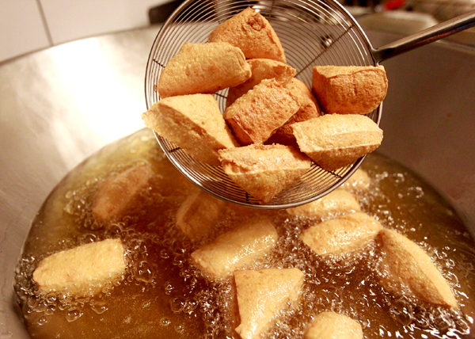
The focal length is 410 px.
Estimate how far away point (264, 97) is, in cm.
30.4
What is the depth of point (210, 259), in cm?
31.0
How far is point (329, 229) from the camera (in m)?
0.332
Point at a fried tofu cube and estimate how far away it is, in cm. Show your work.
Position in the image: (191, 125)
Opposite edges: (152, 105), (237, 145)
Size in pixels = √((237 − 152)² + (145 − 105)²) = 94 px
Real size ≈ 6.8 cm
Depth = focal length × real size ÷ size in pixels = 410 × 6.8 ÷ 94 = 29.7 cm
